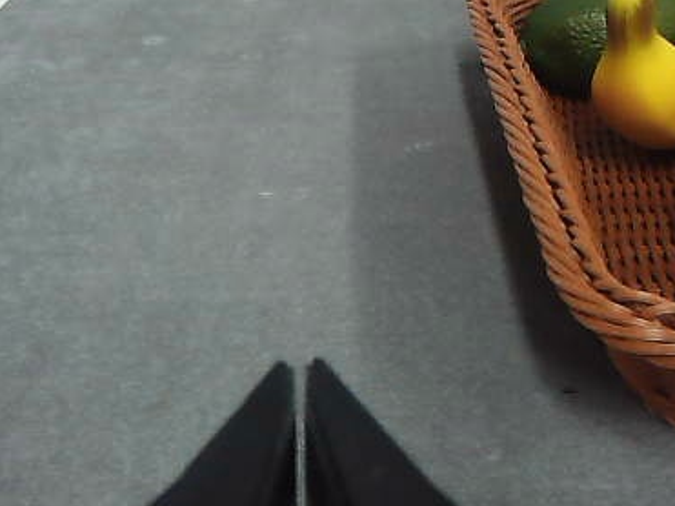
Seen from the camera, the surface at [550, 2] lies at a depth of 40 centimetres.
Measured from the camera, the surface at [204, 161] is 40 centimetres away.
The estimated depth of the surface at [426, 253] from the camera is 34 centimetres.
